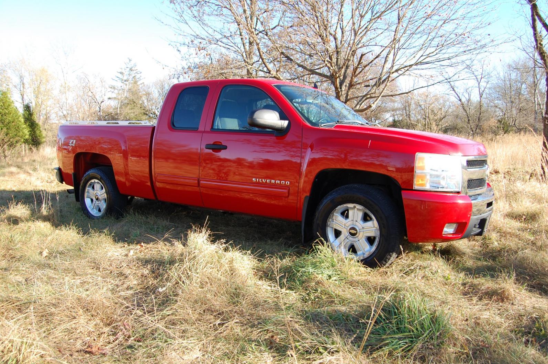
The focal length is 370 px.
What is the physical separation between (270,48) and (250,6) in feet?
2.94

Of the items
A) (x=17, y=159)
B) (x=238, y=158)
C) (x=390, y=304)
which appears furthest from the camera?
(x=17, y=159)

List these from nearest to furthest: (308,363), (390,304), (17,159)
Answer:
(308,363) → (390,304) → (17,159)

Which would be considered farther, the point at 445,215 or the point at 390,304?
the point at 445,215

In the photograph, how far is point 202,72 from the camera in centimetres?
846

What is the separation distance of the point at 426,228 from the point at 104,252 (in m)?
3.15

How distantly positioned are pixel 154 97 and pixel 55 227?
37661 millimetres

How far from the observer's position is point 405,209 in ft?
10.7

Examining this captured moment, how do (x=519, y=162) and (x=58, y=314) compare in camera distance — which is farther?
(x=519, y=162)

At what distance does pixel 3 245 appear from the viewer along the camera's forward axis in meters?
4.06

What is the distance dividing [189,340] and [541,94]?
43495 millimetres

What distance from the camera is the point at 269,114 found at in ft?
12.1

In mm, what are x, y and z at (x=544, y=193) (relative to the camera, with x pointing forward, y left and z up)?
(5539, -4019, -176)

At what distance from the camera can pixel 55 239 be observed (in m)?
4.22

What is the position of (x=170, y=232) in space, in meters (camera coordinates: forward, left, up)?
(4.58, 1.27, -0.62)

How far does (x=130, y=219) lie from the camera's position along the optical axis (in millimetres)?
5190

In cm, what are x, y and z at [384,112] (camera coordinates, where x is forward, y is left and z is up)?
(2245, -667, 419)

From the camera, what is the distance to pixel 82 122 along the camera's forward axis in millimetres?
5716

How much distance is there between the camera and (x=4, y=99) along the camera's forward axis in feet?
53.6

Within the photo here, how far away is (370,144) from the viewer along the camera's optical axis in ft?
11.1

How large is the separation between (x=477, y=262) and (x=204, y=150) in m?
3.15

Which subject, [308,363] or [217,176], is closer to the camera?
[308,363]

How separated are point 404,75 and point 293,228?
13.8 ft
